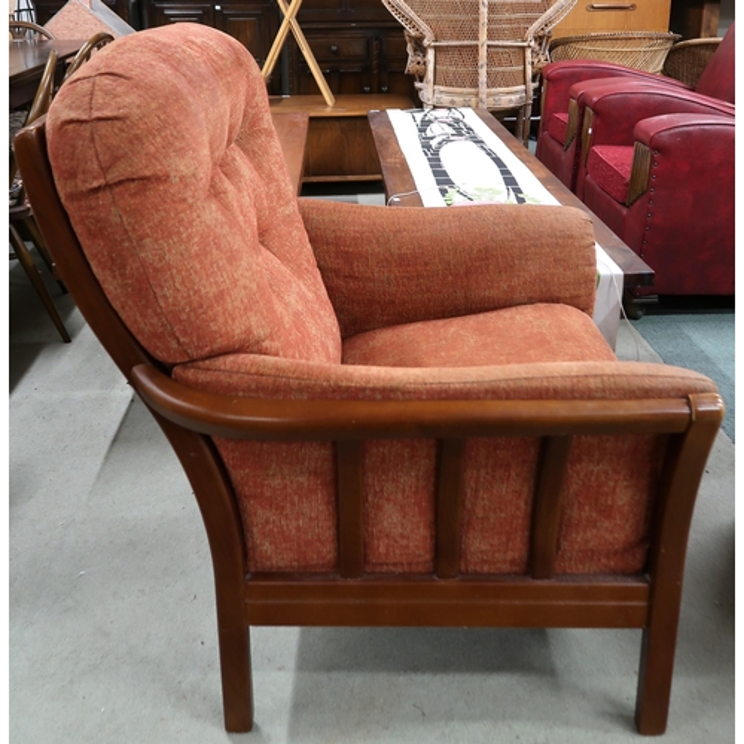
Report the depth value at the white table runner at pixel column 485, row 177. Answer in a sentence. The white table runner at pixel column 485, row 177 sits about 2.85 metres away.
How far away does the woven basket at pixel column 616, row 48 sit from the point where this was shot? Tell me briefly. 4.43 metres from the camera.
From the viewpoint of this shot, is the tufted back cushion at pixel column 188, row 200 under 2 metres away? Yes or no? yes
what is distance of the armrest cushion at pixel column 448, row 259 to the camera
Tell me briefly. 2.14 metres.
